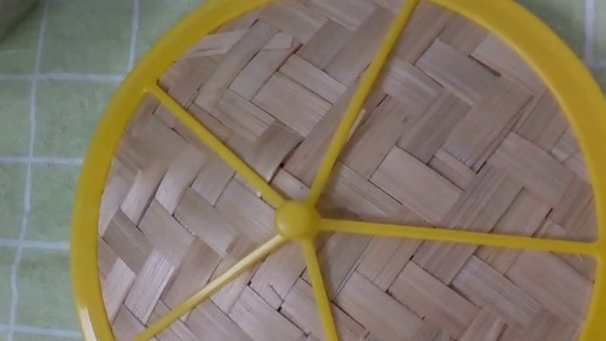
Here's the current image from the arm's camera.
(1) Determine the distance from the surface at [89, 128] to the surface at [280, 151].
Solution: That's roughly 11.0 centimeters.
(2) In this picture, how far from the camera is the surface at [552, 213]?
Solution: It's about 26.7 centimeters away.
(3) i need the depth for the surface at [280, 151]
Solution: I'd say 28.6 centimeters.
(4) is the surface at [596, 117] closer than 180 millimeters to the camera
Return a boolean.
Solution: False
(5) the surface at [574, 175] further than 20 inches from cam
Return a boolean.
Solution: False
